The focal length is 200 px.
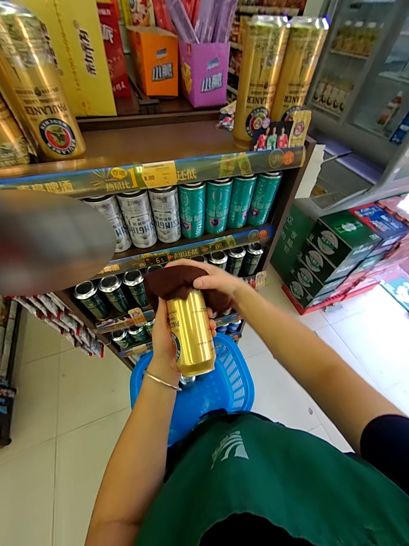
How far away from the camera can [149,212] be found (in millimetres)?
473

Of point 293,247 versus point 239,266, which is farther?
point 293,247

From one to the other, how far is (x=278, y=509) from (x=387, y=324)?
2.225m

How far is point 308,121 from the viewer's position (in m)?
0.396

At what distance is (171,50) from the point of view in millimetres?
496

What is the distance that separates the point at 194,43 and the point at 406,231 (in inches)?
55.98

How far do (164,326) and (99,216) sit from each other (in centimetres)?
33.0

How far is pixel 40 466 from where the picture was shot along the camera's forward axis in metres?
1.147

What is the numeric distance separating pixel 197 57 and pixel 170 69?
100mm

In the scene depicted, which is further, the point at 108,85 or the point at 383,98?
the point at 383,98

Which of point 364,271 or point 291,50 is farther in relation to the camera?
point 364,271

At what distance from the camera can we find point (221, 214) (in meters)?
0.523

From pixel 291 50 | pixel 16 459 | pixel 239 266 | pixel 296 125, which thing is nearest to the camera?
pixel 291 50

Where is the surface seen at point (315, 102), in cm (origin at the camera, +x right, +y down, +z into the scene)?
(84.7, -129.4, 154.0)

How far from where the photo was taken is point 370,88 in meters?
1.186

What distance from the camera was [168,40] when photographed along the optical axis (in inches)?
19.02

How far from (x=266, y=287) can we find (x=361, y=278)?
73.5 cm

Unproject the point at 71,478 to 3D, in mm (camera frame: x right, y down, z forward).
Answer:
(-770, 1192, 1174)

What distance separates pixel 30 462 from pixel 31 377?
1.621ft

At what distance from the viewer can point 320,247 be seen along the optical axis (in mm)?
1293

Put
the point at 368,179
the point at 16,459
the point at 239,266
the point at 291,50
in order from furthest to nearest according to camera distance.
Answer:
the point at 368,179 → the point at 16,459 → the point at 239,266 → the point at 291,50

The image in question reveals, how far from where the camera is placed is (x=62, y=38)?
14.55 inches

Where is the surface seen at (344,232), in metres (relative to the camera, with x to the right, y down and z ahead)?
(0.804, -0.236, 1.165)
